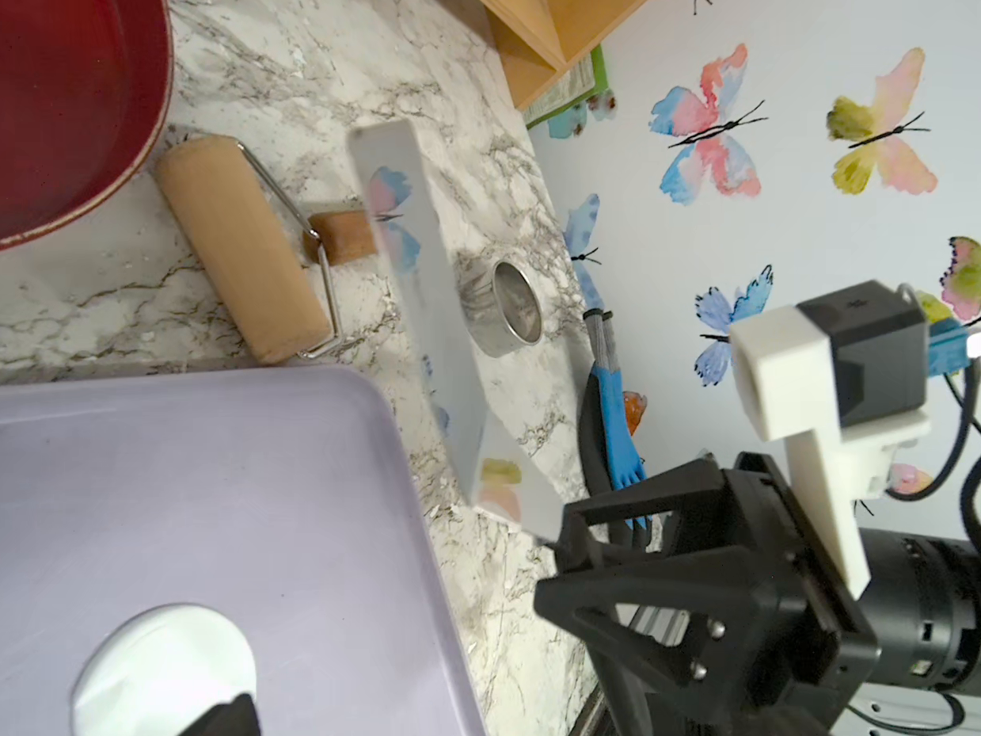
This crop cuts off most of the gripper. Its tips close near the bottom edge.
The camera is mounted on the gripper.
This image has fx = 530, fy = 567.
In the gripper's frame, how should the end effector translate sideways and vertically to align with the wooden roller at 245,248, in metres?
0.121 metres to the left / 0.046 metres up
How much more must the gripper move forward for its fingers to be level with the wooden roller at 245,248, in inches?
7.7 inches
